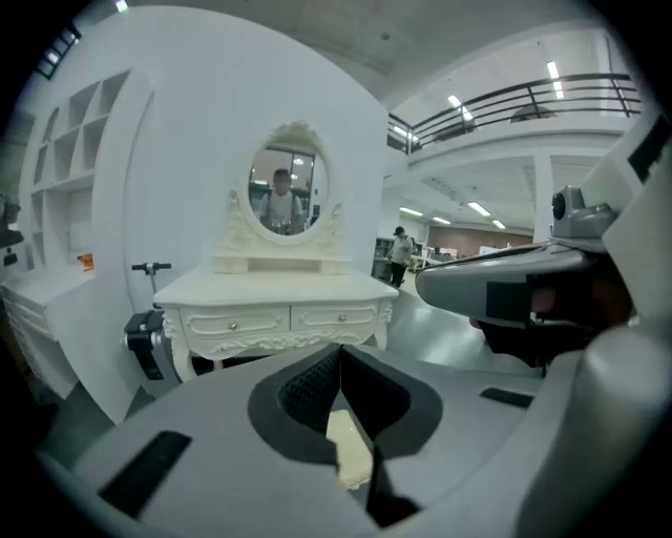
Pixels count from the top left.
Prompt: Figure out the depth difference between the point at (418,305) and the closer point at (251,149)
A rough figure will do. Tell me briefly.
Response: My estimate is 2.1 m.

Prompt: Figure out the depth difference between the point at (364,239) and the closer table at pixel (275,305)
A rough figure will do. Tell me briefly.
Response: My estimate is 0.6 m.

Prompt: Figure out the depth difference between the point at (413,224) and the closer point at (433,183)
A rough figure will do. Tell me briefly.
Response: My estimate is 1.8 m.

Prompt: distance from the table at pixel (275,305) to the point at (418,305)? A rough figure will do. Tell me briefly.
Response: Around 2.9 m.

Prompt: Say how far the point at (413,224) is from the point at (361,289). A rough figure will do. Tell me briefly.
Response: 5.4 m

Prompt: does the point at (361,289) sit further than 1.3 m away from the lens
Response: no

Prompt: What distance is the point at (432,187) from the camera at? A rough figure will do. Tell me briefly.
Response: I'd estimate 3.4 m.

